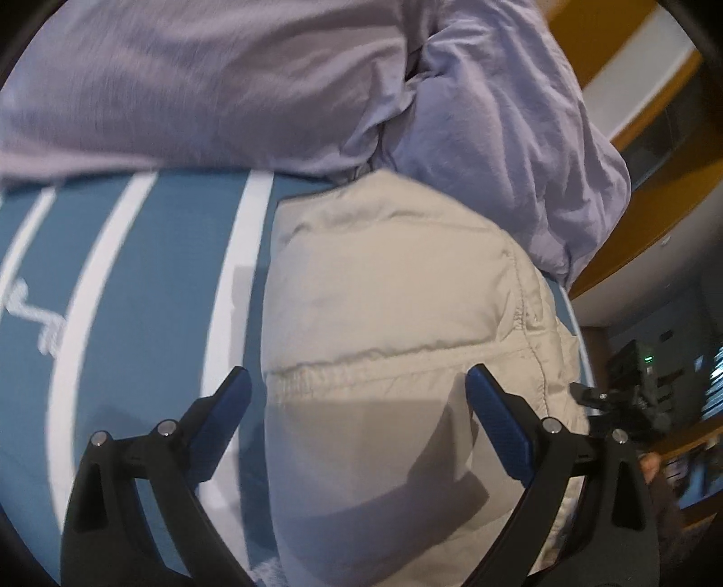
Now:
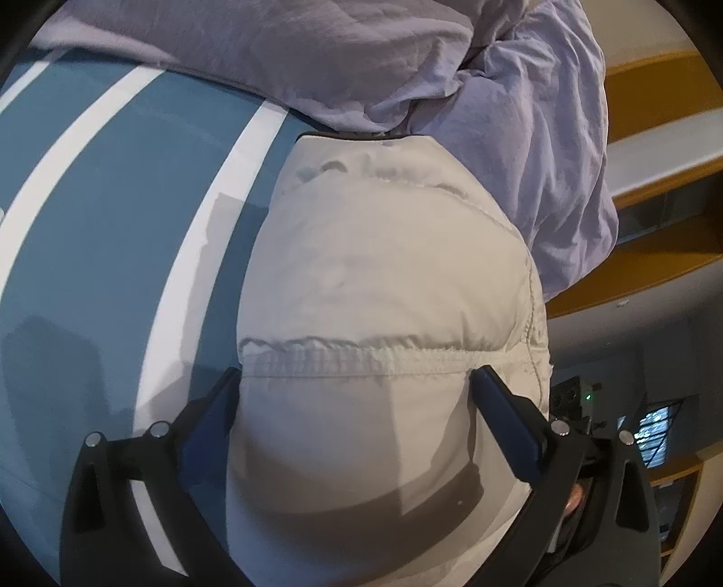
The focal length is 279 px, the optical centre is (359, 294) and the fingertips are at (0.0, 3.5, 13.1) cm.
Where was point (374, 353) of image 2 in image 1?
[346, 368]
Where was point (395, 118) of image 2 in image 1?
[369, 146]
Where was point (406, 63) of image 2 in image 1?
[356, 95]
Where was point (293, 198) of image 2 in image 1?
[279, 260]
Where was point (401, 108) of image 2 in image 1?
[369, 136]
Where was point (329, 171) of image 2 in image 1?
[299, 232]
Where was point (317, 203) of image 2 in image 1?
[294, 260]
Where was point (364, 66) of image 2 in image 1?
[319, 114]
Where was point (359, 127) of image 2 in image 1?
[340, 166]
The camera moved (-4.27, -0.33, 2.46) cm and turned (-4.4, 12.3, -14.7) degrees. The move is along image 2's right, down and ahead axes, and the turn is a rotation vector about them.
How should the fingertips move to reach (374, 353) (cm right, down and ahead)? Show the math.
In image 1: (346, 368)
Lens distortion: small
With the camera's turn undone = (346, 368) rotated by (4.4, -12.3, 14.7) degrees = (269, 335)
Parallax in x = 269 − 374 = -105 px
Pixels from centre = 269 − 359 = -90 px
Depth = (focal length × move right − pixels from centre × move ahead) ÷ parallax = (279 × (-4.27) − (-90) × 2.46) ÷ (-105) = (-1191.33 − (-221.4)) ÷ (-105) = -969.93 ÷ (-105) = 9.2 cm
Right of the camera = (x − centre x) × depth ÷ focal length = (374 − 359) × 9.2 ÷ 279 = 0.5 cm
Down from the camera = (y − centre y) × depth ÷ focal length = (353 − 294) × 9.2 ÷ 279 = 1.9 cm
Offset = (right, down, depth) − fingertips = (0.5, 1.9, 9.2) − (0.0, 3.5, 13.1) = (0.5, -1.6, -3.9) cm
Between the fingers? no
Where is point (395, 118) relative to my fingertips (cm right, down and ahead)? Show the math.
In image 1: (369, 146)
Lens distortion: large, but it mostly cancels out here
With the camera's turn undone = (369, 146) rotated by (4.4, -12.3, 14.7) degrees = (351, 117)
Parallax in x = 351 − 395 = -44 px
Pixels from centre = 351 − 359 = -8 px
Depth = (focal length × move right − pixels from centre × move ahead) ÷ parallax = (279 × (-4.27) − (-8) × 2.46) ÷ (-44) = (-1191.33 − (-19.68)) ÷ (-44) = -1171.65 ÷ (-44) = 26.6 cm
Right of the camera ≈ 4.0 cm
Down from the camera ≈ -19.9 cm
Offset = (right, down, depth) − fingertips = (4.0, -19.9, 26.6) − (0.0, 3.5, 13.1) = (4.0, -23.4, 13.5) cm
Between the fingers? no
